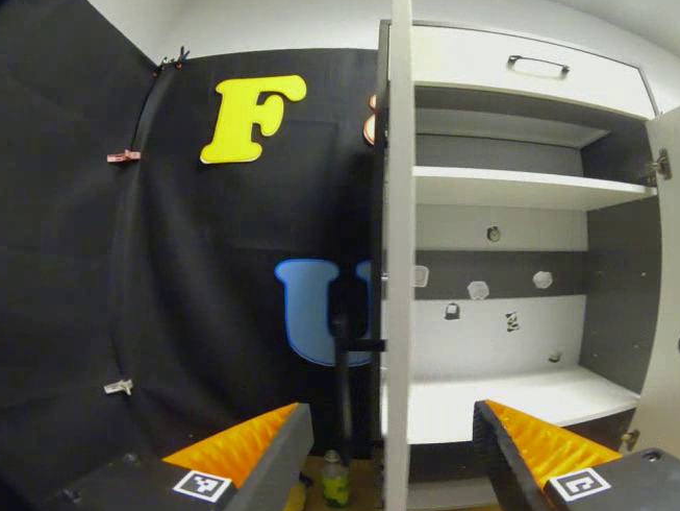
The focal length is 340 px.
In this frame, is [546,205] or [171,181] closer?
[546,205]

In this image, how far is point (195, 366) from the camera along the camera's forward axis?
68.0 cm

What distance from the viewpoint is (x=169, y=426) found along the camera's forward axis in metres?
0.690

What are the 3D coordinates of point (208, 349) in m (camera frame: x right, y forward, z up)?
(-0.298, 0.676, -0.234)

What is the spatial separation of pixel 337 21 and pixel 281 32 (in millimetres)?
160

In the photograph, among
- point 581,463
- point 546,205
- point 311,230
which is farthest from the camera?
point 311,230

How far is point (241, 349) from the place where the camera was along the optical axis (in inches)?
26.38

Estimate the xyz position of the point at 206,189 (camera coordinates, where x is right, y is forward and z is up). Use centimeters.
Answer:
(-30.2, 69.2, 16.4)

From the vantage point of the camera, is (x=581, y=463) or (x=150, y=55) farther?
(x=150, y=55)

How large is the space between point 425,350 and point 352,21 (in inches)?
37.03

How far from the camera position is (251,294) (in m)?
0.675

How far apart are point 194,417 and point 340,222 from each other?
0.647 m

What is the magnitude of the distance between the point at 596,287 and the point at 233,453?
617 millimetres

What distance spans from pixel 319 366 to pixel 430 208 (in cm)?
42.0

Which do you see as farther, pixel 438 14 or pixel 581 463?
pixel 438 14

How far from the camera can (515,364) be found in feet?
1.699

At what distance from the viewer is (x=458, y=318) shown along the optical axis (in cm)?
54.0

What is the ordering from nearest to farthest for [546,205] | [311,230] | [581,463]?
[581,463] → [546,205] → [311,230]

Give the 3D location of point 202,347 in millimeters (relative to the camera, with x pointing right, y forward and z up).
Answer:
(-313, 678, -231)

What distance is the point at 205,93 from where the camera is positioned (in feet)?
2.308

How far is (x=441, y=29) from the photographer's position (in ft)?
1.117

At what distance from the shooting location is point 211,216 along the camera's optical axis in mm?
690

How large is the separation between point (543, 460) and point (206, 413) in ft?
2.634
